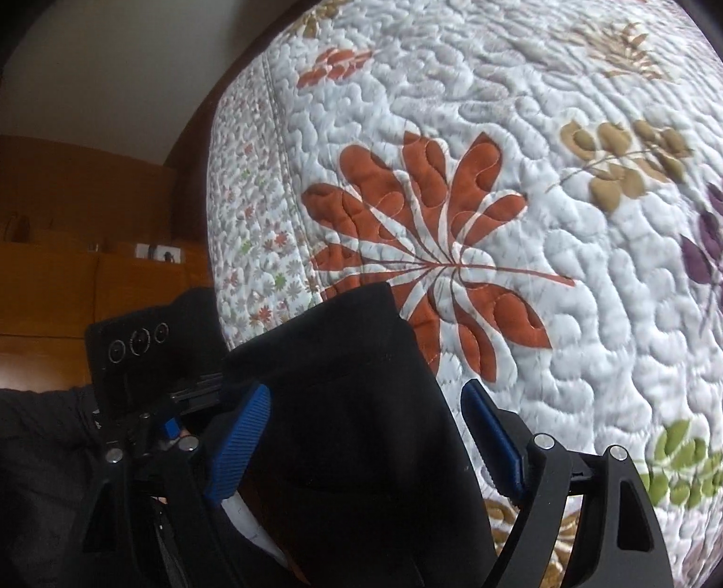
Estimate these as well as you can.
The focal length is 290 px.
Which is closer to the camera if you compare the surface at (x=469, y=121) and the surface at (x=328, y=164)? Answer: surface at (x=469, y=121)
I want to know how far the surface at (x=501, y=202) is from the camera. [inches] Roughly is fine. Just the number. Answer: 5
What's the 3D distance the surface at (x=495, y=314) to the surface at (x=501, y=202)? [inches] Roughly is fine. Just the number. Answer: 2
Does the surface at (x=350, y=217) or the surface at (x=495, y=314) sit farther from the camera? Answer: surface at (x=350, y=217)
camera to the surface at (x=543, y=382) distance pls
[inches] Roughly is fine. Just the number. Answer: 5
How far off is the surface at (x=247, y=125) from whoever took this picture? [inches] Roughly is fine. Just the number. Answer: 11
